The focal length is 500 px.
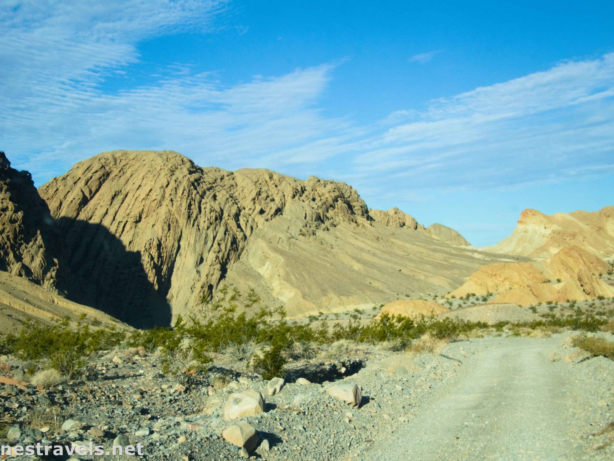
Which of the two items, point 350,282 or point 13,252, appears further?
point 350,282

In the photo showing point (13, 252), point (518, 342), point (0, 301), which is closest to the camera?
point (518, 342)

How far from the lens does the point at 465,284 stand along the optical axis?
62.7 metres

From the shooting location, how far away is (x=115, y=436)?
8527 millimetres

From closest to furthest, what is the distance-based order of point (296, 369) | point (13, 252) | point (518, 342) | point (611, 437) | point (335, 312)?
point (611, 437) → point (296, 369) → point (518, 342) → point (13, 252) → point (335, 312)

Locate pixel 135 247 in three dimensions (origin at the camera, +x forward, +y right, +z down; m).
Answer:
(71.07, -24.79, 2.50)

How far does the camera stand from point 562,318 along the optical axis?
3911 cm

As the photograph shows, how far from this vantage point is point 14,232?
161 feet

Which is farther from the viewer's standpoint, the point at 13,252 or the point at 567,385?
the point at 13,252

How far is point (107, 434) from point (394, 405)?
678cm

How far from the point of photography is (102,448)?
7771mm

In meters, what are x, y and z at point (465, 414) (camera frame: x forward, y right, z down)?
(10.87, 3.45, 4.01)

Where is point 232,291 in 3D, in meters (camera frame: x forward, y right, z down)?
(66.77, -10.09, 8.27)

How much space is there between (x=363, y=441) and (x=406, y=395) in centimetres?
383

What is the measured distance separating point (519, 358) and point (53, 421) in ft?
54.8

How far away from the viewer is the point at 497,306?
41.5 metres

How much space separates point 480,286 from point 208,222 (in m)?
40.3

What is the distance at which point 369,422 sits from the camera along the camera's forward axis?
10.8m

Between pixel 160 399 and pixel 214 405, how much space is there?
1315mm

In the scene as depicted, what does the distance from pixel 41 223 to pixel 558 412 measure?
56.8 m

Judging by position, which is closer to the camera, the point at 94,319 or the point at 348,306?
the point at 94,319

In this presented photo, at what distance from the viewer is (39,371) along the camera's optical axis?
12.8 metres

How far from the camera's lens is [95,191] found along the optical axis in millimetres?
77291
